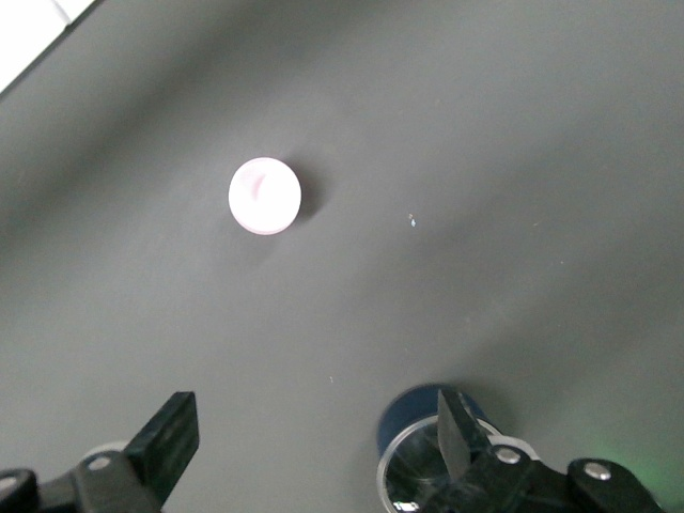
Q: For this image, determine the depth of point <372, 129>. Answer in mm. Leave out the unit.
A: 510
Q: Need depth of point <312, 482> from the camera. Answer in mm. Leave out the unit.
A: 597
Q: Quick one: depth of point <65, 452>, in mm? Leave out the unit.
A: 570
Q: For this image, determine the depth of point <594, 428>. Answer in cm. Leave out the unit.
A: 60
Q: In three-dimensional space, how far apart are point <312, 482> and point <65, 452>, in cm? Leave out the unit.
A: 35
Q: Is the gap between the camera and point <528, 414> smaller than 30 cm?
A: no
